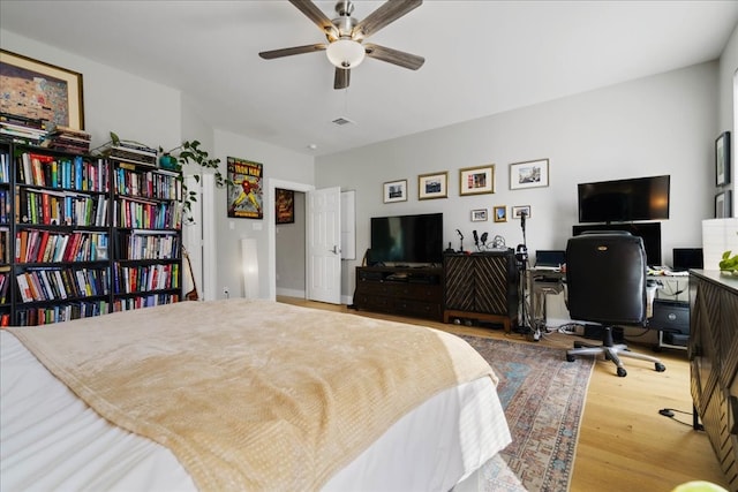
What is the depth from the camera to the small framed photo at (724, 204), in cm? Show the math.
Edge pixels: (722, 190), (722, 218)
Actual size across the view: about 23.1 cm
Size in the image = 218 - 190 = 28 px
Focal length: about 320 px
Depth = focal length * actual size / size in the image = 320 * 23.1 / 28 = 264.0 cm
